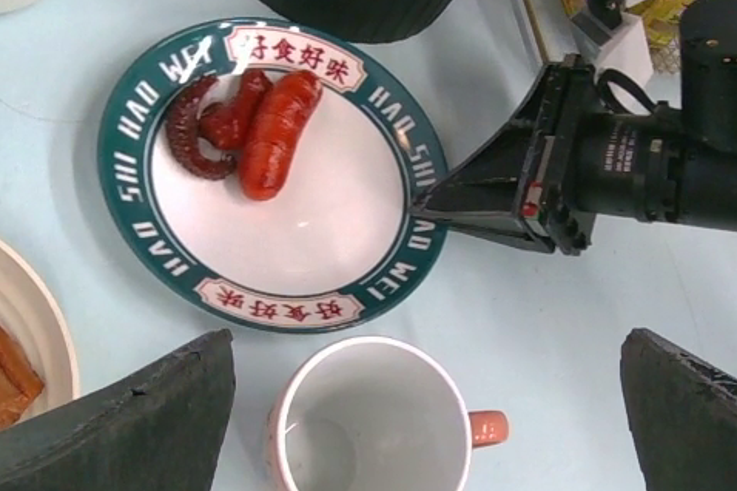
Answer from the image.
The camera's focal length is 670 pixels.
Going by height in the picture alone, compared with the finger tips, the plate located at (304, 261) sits higher.
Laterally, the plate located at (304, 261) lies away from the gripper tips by 71 mm to the left.
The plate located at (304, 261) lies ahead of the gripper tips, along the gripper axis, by 163 mm.
